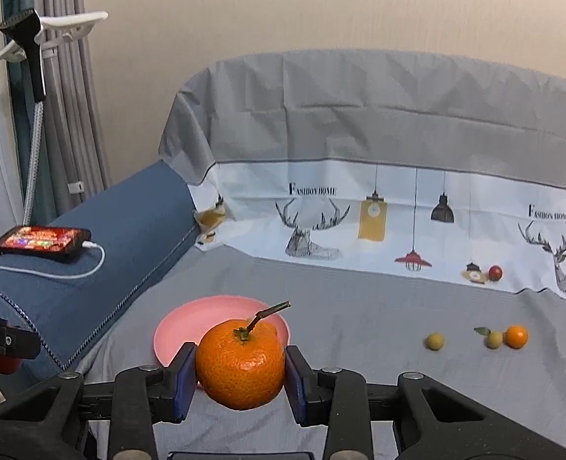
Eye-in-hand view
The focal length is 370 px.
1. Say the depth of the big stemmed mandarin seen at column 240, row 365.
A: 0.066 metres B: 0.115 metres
B
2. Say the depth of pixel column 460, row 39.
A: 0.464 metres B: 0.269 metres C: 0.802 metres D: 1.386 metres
C
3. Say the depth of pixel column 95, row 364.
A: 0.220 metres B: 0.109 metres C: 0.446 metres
C
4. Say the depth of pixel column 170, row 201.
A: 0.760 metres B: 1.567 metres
A
